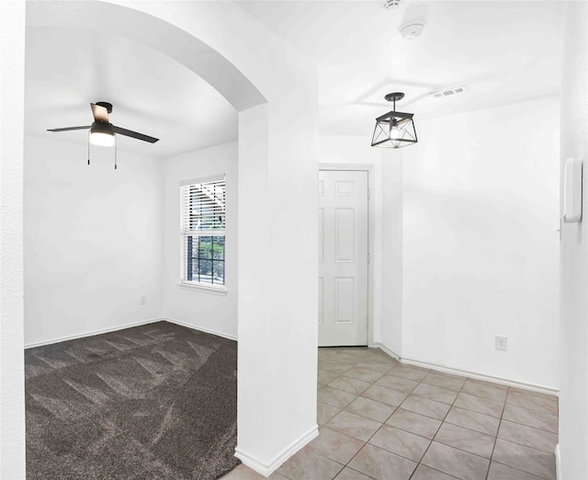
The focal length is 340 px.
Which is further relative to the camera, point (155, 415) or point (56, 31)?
point (155, 415)

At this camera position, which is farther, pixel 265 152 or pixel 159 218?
pixel 159 218

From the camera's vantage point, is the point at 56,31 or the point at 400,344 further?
the point at 400,344

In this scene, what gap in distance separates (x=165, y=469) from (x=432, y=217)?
2964 mm

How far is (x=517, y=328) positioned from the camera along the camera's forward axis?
9.84 ft

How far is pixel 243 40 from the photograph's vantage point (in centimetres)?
175

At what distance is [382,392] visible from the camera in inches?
113

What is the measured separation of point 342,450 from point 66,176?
434 centimetres

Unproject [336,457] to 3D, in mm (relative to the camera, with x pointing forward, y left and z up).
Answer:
(2016, -250, -1273)

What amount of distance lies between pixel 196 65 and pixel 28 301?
12.3ft

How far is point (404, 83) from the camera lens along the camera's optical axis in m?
2.63

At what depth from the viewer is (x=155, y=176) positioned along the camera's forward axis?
5.21 m

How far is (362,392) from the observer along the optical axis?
2.88 metres

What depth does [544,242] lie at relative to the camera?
114 inches

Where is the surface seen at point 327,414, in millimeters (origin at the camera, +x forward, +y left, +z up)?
(2516, -245, -1273)

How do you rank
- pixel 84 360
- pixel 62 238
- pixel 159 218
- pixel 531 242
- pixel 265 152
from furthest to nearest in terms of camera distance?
1. pixel 159 218
2. pixel 62 238
3. pixel 84 360
4. pixel 531 242
5. pixel 265 152

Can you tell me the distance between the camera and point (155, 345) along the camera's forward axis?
13.5 ft

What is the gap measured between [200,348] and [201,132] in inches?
98.8

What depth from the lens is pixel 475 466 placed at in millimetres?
1946

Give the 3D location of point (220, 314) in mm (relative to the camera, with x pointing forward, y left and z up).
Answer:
(4566, 969, -981)

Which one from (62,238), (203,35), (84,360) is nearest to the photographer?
(203,35)

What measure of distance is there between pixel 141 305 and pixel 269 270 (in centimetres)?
387

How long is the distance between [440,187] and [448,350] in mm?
1582
